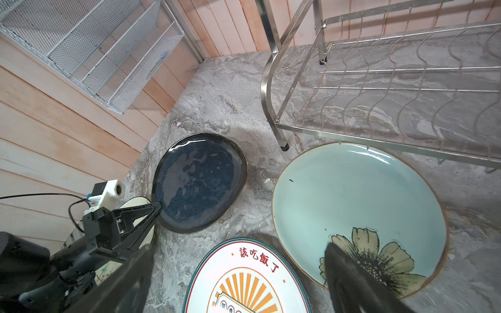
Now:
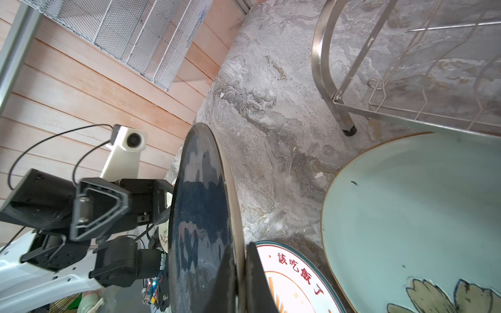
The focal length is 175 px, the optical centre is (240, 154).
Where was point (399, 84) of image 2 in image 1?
[310, 119]
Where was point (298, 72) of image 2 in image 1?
[246, 108]
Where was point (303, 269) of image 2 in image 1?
[261, 254]
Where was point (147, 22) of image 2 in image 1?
[109, 52]
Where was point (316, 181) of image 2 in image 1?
[265, 185]
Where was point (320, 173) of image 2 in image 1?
[267, 179]
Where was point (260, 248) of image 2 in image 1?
[223, 248]
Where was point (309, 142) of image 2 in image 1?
[258, 157]
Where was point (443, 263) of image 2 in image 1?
[343, 220]
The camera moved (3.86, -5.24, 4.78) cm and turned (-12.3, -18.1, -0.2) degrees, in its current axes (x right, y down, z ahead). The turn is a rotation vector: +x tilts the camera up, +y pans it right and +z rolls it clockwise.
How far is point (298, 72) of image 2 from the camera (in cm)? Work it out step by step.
In image 1: (246, 108)
Lens distortion: small, but non-square pixels can throw off triangulation
Estimated depth ≈ 36.3 cm
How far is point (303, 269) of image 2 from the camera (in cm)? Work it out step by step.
In image 1: (261, 254)
Lens distortion: small, but non-square pixels can throw off triangulation
Estimated depth ≈ 22.8 cm
